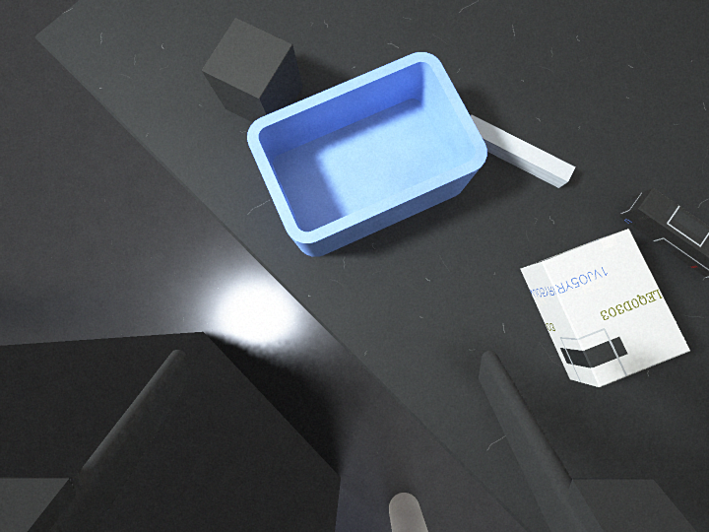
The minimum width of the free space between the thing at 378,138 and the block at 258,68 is 1.2 cm.
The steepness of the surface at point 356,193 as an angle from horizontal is 0 degrees.
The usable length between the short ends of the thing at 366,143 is 10.8 cm.
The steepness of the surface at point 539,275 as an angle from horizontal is 90 degrees.
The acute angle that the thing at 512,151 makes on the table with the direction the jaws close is 29 degrees.
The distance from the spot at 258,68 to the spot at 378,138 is 8.3 cm.
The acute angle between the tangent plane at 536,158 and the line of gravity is 89 degrees.
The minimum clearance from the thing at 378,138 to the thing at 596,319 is 6.2 cm.
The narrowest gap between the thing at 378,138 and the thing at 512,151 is 0.9 cm.
